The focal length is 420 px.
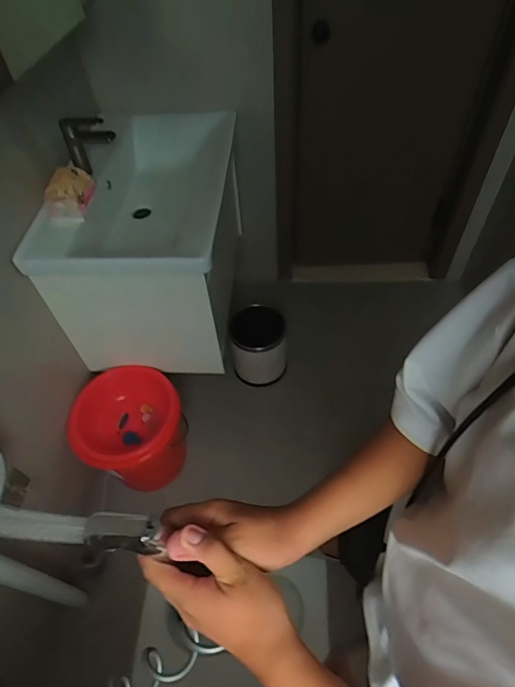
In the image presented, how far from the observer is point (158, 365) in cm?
144.5

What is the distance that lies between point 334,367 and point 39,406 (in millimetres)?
1115

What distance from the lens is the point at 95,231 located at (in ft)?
3.943

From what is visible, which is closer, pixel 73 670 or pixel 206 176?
pixel 73 670

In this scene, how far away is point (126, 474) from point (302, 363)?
0.820m

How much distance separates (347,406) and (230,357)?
1.777ft

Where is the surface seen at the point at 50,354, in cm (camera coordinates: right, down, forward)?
(-63.6, 3.4, 130.3)

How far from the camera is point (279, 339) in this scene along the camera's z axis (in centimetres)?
173.1

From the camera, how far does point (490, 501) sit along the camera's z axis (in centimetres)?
25.7

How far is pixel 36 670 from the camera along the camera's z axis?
1140 mm

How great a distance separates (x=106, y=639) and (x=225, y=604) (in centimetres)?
120.4

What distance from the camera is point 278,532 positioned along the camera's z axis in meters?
0.385

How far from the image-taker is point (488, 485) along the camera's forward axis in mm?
263

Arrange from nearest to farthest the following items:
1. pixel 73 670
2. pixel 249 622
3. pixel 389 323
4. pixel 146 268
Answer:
1. pixel 249 622
2. pixel 146 268
3. pixel 73 670
4. pixel 389 323

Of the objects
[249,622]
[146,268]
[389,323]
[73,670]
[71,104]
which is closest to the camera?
[249,622]

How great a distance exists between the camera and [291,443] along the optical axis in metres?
1.643

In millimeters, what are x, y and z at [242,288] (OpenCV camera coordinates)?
(-61, -218, 1689)

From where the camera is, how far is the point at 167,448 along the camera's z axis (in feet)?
4.412

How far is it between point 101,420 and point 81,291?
46.4 centimetres

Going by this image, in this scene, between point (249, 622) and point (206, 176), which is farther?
point (206, 176)

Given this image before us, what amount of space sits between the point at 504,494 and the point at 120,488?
1.450 meters

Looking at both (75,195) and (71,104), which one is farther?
(71,104)

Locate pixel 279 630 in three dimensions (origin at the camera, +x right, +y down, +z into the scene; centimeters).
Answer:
(1.8, 22.9, 33.8)
